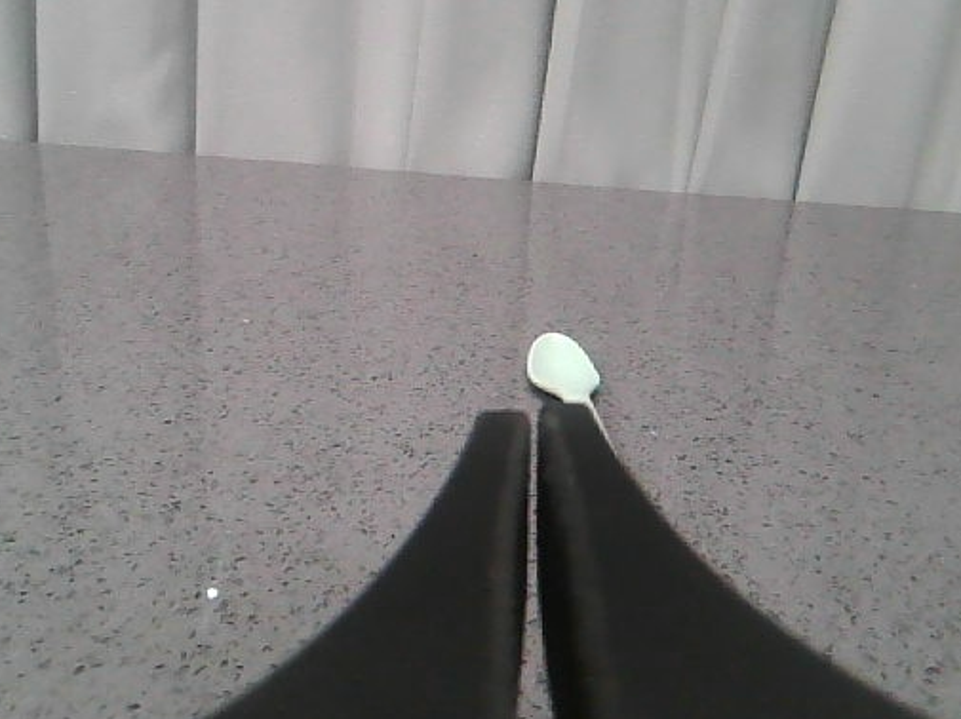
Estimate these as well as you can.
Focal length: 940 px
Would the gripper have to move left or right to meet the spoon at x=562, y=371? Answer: right
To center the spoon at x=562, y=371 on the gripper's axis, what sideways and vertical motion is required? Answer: right by 0.8 inches, then down by 5.6 inches
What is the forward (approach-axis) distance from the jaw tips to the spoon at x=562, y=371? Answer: 10.6 inches
